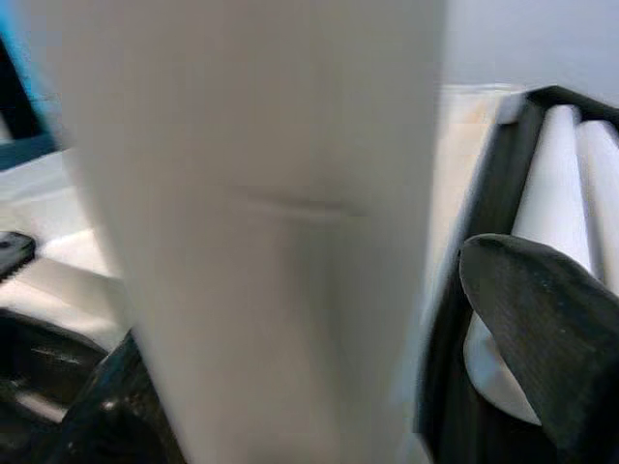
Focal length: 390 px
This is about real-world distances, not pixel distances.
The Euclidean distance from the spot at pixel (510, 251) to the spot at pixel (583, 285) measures 0.016 m.
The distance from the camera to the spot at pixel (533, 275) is 0.072 m.
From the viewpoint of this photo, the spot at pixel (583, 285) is 0.066 m away.
